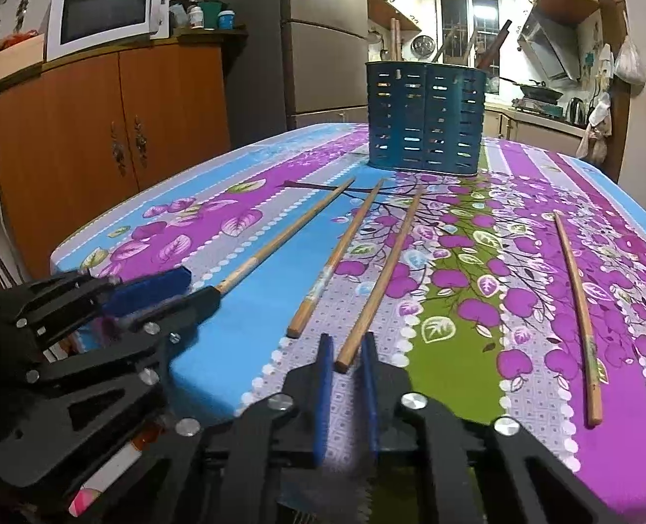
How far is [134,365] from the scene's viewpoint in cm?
9.5

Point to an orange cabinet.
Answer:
(101, 111)

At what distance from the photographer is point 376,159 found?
371 mm

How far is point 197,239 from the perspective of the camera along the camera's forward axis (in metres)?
0.244

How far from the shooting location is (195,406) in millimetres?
117

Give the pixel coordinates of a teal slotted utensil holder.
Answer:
(425, 121)

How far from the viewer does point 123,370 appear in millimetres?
92

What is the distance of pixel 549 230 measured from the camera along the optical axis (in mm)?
214

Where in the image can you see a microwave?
(106, 13)

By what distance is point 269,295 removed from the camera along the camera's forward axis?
0.171 metres

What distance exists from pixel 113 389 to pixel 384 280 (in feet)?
0.475

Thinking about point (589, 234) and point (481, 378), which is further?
point (589, 234)

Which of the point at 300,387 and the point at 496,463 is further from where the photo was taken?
the point at 300,387

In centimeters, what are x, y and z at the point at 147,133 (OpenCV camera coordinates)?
(-53.8, -39.0, 73.7)

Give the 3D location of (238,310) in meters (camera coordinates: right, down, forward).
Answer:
(-0.047, 0.027, 0.162)

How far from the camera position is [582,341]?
111mm

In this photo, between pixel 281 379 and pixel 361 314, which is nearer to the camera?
pixel 281 379

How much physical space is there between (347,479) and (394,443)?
0.036 meters

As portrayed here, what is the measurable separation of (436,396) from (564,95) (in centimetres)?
277.3

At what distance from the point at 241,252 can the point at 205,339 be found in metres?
0.086
